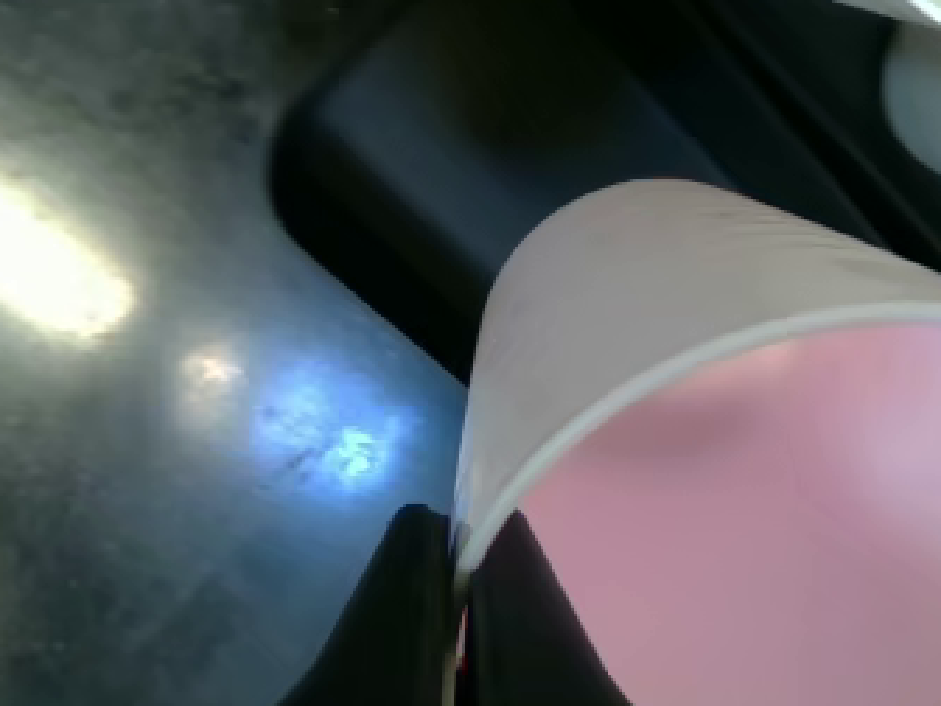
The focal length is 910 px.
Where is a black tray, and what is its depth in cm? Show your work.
Location: (536, 85)
Edge pixels: (381, 310), (717, 44)
Size in the image = √((717 − 381)² + (310 − 44)²) = 429 px
Real size ≈ 10.7 cm
Depth = focal length × real size ÷ size in the image = 910 × 10.7 ÷ 429 = 22.7 cm
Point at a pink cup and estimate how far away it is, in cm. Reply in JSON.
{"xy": [891, 511], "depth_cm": 13.2}
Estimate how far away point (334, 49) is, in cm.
21.5
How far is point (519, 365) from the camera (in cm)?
11.0
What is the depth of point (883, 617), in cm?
12.6
